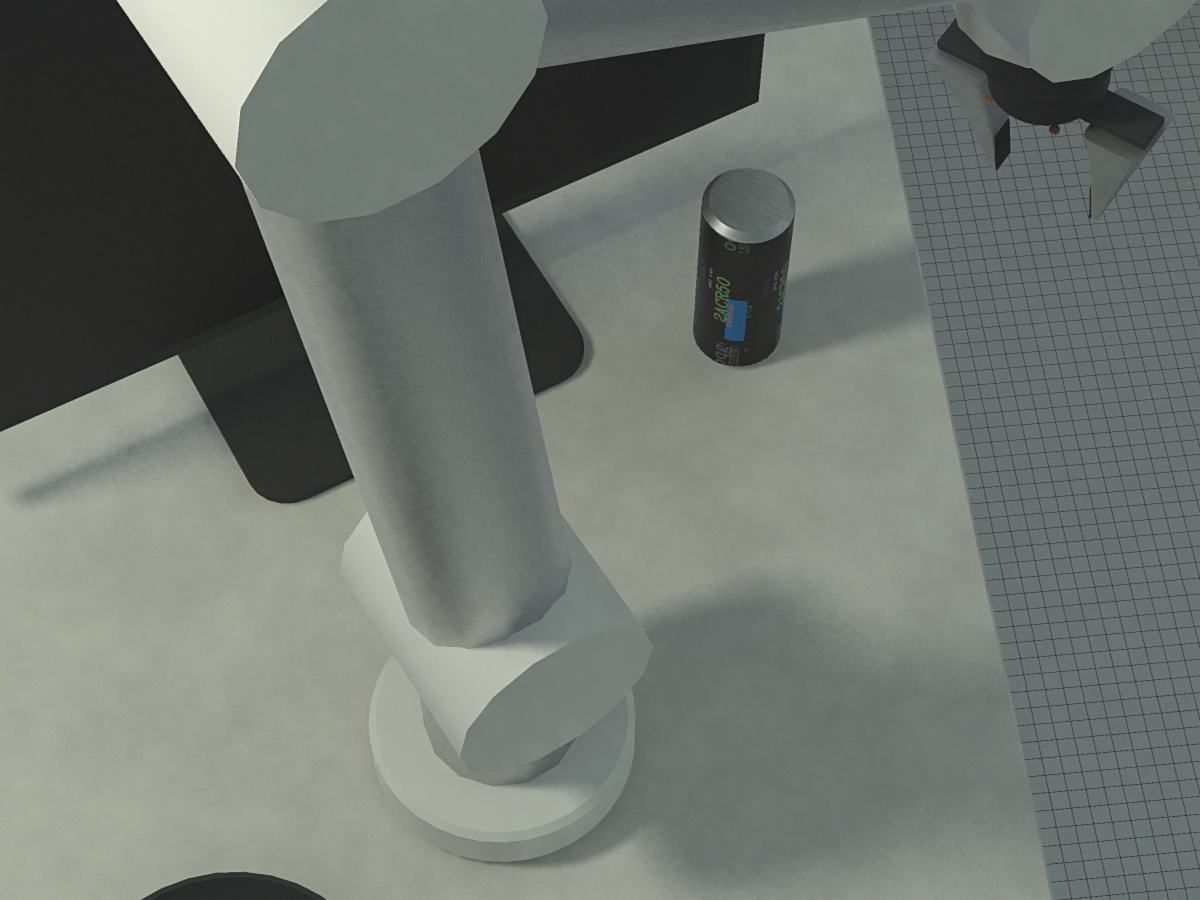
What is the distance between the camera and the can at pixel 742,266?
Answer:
1.36 meters.
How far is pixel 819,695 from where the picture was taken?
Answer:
1.34 meters.
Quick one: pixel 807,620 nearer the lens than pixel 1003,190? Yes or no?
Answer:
Yes.
